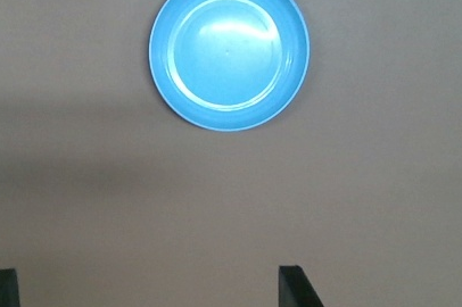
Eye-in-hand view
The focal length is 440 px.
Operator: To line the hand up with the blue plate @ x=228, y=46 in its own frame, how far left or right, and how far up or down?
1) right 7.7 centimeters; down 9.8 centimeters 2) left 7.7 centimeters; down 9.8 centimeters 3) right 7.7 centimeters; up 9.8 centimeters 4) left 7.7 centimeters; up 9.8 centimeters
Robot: 3) right 7.7 centimeters; up 9.8 centimeters
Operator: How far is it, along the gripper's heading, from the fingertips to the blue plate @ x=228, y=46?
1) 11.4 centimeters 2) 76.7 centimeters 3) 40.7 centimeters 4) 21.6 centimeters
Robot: 3) 40.7 centimeters
